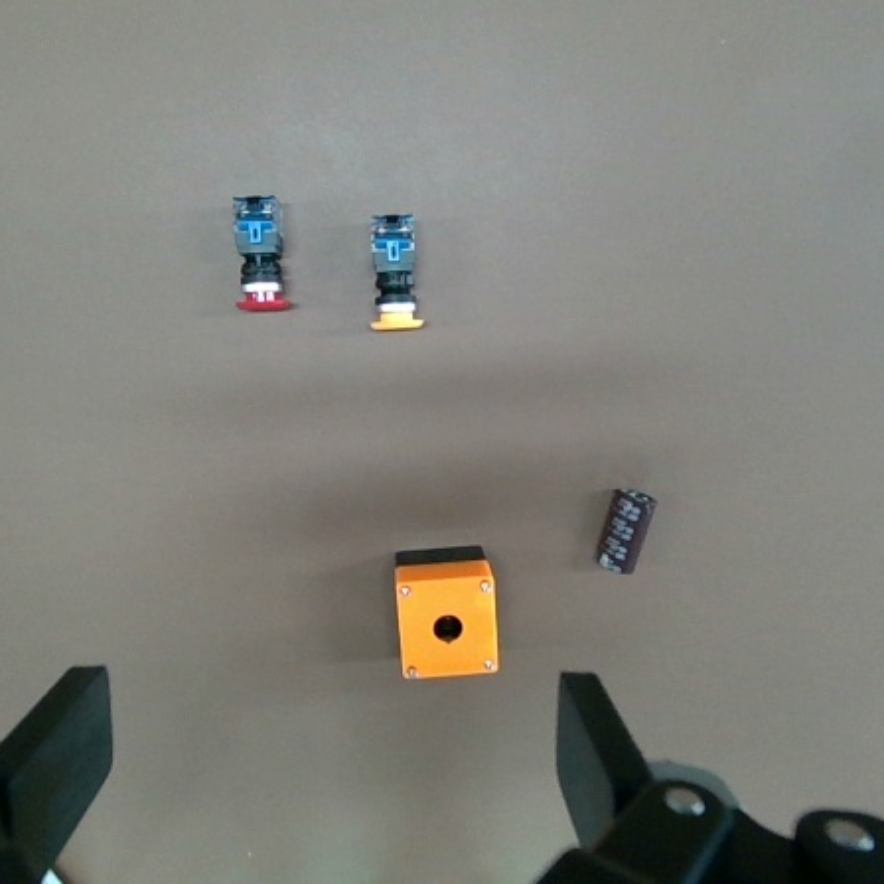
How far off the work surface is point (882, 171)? 0 centimeters
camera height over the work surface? 58 centimeters
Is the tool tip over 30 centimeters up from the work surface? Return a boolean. true
